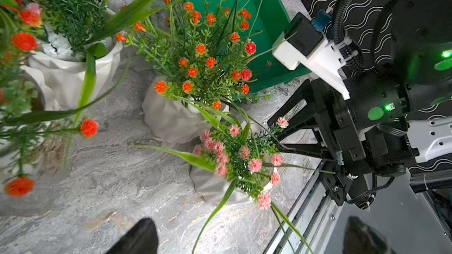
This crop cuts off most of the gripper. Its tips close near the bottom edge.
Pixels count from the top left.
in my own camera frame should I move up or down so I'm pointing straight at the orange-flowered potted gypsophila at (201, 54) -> up
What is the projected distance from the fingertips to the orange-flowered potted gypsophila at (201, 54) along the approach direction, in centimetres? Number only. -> 13.5
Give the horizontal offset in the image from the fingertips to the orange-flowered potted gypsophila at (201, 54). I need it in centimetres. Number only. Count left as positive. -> 4.3
